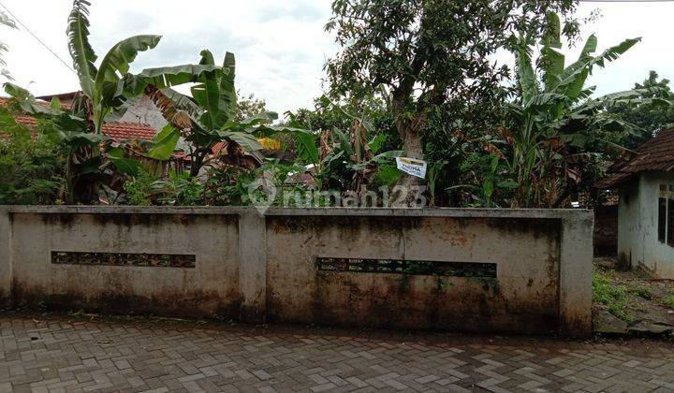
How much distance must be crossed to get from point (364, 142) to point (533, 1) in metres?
2.92

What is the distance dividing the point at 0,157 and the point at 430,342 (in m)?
5.39

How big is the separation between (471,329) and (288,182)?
3.03 m

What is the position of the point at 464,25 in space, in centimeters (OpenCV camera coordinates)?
(158, -212, 598)

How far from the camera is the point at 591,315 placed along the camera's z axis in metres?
4.70

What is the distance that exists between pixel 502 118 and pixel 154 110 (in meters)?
15.3

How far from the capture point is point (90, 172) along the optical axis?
6270 millimetres

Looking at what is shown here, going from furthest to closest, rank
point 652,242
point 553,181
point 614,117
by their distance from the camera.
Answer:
point 652,242 → point 614,117 → point 553,181

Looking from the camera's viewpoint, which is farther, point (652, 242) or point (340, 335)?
point (652, 242)

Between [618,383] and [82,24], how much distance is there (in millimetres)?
7536

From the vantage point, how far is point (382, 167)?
252 inches

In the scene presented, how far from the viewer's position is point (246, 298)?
17.2 feet

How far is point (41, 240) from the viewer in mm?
5727

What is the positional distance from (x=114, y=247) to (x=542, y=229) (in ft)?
15.3

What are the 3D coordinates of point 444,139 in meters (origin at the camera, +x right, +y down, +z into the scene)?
(1.59, -0.84, 7.18)

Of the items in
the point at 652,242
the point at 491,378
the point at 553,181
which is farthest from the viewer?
the point at 652,242

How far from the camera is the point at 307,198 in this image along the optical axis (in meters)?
5.79

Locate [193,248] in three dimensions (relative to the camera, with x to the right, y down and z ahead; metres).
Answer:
(-1.60, 0.58, 5.36)

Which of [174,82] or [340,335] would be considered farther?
[174,82]

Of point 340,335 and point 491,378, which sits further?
point 340,335

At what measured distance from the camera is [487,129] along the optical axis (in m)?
6.83

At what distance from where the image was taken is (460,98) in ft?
21.5

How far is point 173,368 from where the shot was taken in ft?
13.4
